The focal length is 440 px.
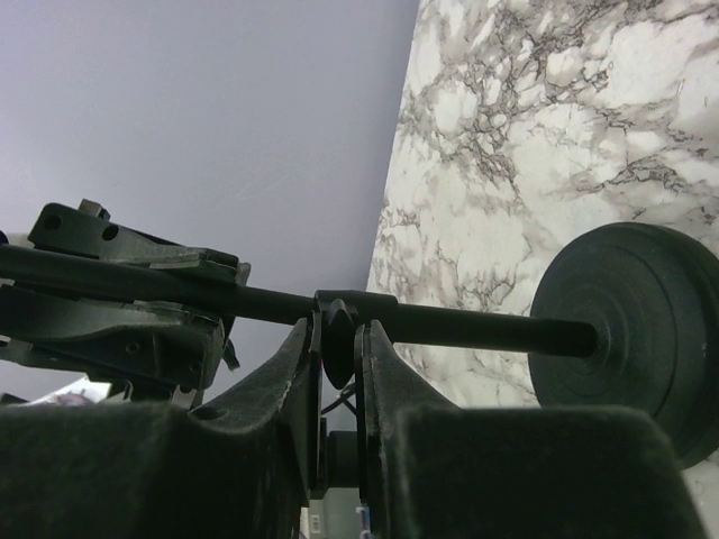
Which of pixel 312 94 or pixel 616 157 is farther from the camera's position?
pixel 312 94

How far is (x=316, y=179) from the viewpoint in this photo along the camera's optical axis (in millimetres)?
694

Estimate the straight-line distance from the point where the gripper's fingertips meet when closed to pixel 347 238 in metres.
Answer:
0.59

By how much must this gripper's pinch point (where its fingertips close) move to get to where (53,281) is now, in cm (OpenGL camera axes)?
(-10.4, 1.6, -0.6)

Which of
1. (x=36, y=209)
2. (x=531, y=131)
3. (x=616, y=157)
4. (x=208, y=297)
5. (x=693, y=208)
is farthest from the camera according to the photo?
(x=36, y=209)

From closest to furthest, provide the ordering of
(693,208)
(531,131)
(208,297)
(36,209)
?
1. (208,297)
2. (693,208)
3. (531,131)
4. (36,209)

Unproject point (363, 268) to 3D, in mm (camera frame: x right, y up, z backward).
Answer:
(1, 6, -754)

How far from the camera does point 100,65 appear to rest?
1.959ft

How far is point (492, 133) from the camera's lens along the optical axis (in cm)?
35.5

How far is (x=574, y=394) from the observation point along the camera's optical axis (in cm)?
20.6

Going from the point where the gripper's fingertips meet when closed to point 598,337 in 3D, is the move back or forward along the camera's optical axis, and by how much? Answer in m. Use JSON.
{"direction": "forward", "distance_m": 0.047}

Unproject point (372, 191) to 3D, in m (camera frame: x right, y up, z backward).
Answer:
(0.015, 0.132, -0.716)

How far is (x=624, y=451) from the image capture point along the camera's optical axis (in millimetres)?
32

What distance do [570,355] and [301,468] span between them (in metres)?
0.15

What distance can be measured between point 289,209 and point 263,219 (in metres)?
0.04

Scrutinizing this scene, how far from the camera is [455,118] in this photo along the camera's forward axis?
0.43 meters

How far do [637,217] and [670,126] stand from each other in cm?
4.2

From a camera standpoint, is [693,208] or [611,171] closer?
[693,208]

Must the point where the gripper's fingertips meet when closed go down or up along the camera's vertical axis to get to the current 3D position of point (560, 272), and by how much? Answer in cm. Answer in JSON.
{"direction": "up", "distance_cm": 2.0}

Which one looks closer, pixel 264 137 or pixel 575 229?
pixel 575 229

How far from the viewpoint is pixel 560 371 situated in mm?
218

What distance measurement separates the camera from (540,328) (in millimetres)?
191

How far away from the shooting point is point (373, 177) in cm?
71.0

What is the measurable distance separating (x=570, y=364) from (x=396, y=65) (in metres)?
0.58

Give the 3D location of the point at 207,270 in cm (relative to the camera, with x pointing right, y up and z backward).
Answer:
(-5.5, 0.1, -15.4)

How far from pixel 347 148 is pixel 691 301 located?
585 mm

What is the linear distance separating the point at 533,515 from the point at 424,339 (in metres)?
0.15
